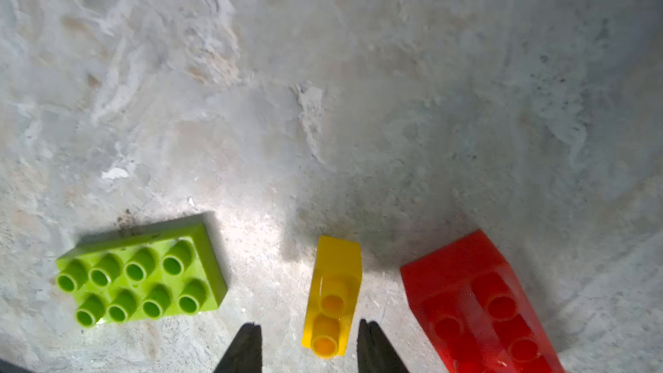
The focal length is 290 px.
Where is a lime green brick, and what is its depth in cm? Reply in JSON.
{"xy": [146, 277], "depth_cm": 10.9}
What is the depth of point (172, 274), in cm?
10.7
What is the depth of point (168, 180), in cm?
11.1
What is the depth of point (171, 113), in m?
0.103
